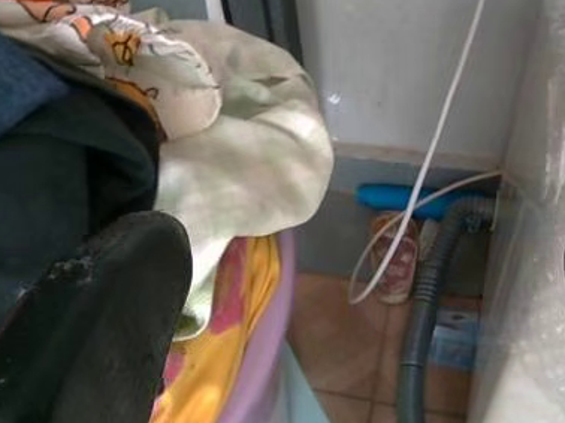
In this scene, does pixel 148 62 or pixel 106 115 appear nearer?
pixel 106 115

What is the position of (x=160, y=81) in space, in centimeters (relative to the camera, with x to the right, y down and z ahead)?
(-5.5, -6.0, 28.5)

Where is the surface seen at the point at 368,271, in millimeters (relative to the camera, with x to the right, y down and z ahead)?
(136, 94, 943)

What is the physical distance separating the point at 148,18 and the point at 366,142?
0.64 m

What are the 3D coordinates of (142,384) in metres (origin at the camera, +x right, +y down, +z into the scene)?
(-0.019, 0.024, 0.086)

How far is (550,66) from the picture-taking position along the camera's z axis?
254mm

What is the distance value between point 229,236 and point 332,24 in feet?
2.20

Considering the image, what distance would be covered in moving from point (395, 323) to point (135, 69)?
2.278 ft

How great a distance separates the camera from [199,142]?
0.29 metres

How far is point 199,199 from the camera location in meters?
0.25

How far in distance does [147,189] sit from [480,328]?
2.318 ft

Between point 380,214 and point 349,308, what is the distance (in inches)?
6.81

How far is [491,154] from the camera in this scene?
924 millimetres

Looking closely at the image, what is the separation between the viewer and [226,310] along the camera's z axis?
256 mm

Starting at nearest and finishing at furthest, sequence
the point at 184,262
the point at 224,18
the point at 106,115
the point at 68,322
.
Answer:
the point at 68,322
the point at 184,262
the point at 106,115
the point at 224,18

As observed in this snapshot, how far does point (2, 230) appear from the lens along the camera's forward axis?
19.6 centimetres

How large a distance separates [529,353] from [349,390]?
547 mm

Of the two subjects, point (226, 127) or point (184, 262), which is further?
point (226, 127)

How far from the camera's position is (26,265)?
0.647 feet

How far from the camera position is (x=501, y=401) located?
457 millimetres

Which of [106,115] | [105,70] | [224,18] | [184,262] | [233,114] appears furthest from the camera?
[224,18]

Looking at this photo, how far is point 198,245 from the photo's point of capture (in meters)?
0.24

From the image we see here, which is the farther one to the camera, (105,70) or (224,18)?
(224,18)
